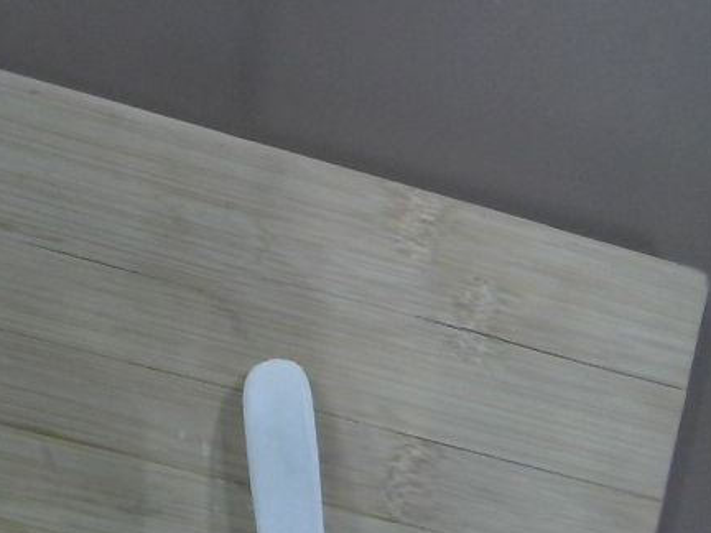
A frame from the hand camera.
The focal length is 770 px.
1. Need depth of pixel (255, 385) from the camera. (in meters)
approx. 0.185 meters
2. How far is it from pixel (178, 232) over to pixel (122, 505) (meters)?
approx. 0.069 meters
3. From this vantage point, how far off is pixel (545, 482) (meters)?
approx. 0.207 meters
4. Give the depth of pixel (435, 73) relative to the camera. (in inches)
approx. 8.7 inches
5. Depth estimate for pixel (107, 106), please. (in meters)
approx. 0.191 meters
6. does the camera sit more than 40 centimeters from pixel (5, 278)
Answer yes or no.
no
